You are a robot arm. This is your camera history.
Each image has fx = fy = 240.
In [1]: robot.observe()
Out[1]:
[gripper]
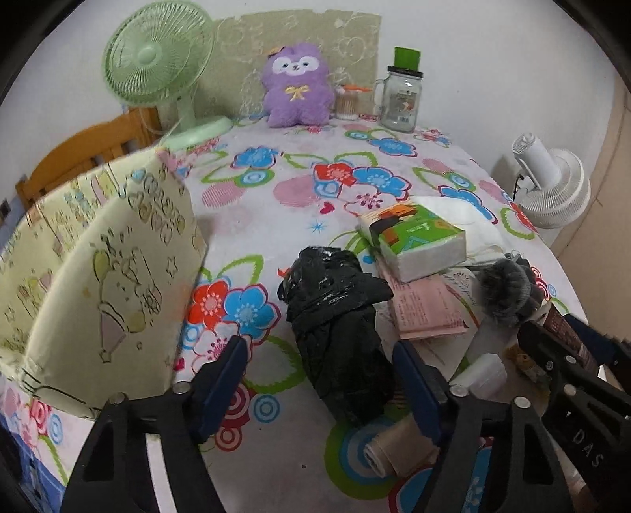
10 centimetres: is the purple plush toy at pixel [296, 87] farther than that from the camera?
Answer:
yes
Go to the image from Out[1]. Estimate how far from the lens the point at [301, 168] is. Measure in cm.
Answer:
about 28.1 centimetres
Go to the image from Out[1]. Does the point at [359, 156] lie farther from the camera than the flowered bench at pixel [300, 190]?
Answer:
yes
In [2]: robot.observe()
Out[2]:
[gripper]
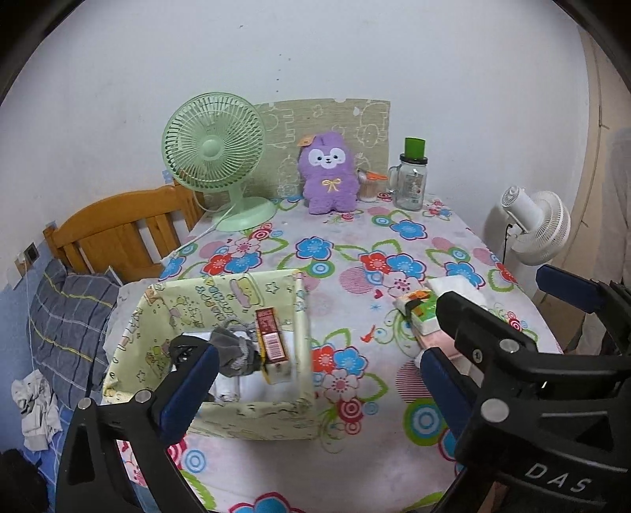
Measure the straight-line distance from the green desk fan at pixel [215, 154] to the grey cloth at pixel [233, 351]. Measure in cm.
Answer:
about 35.8 centimetres
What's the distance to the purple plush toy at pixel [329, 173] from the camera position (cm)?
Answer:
about 53.9 centimetres
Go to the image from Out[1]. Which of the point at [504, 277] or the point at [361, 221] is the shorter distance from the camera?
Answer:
the point at [504, 277]
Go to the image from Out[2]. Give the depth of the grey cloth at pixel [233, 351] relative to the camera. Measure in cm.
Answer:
about 23.1 centimetres
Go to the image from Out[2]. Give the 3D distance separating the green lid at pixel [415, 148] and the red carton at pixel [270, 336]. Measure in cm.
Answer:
about 52.3 centimetres
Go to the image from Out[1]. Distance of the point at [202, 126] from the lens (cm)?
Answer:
about 38.9 centimetres
